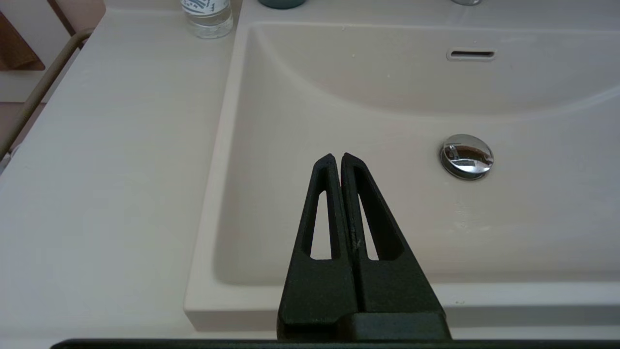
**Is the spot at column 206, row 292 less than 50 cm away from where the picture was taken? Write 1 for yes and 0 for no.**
1

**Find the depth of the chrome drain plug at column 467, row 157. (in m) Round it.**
0.43

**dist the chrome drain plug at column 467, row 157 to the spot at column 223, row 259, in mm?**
352

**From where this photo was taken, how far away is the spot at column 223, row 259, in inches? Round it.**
9

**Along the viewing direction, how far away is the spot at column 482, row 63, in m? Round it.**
0.43

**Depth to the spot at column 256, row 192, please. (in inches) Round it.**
12

